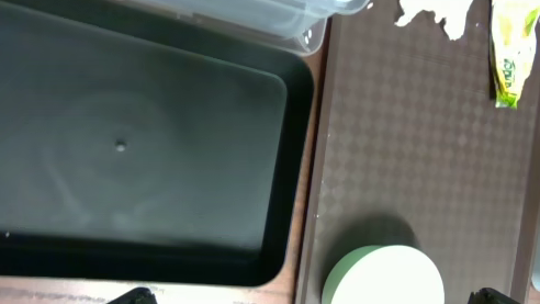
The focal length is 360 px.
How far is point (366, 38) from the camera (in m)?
0.340
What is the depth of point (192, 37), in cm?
27.1
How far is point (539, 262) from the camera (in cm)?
43.7
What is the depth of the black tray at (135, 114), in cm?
25.8
